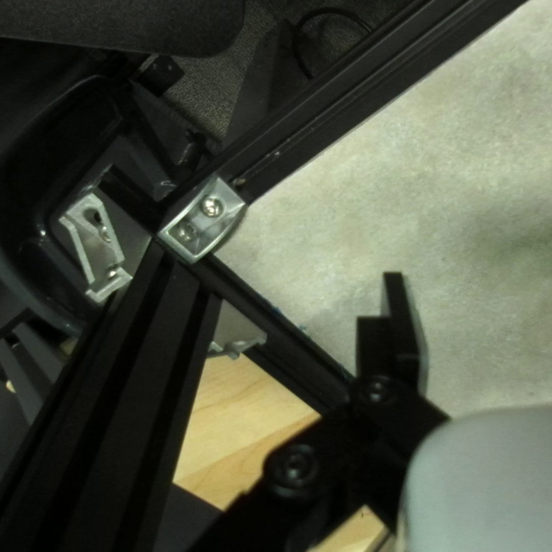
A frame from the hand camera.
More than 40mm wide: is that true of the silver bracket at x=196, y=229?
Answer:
No.
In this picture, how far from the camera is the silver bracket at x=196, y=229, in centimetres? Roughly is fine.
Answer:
23
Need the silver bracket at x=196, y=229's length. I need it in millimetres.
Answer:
34
